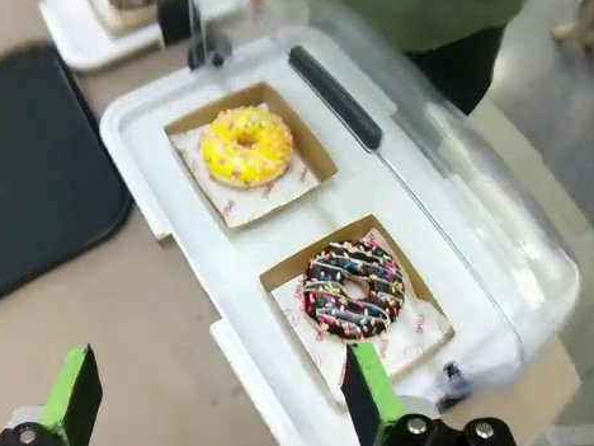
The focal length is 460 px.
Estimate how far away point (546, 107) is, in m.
1.286
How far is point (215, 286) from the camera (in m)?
0.416
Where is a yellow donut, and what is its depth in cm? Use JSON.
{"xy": [248, 144], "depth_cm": 43.0}
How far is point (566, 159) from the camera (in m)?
1.206
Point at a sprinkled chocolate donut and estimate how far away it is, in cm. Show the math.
Location: (349, 318)
Endpoints: (303, 290), (404, 290)
Size in pixels = 404 - 303 = 101 px
Physical size: about 8.3 cm
Depth = focal length * physical size / size in pixels = 460 * 8.3 / 101 = 37.8 cm
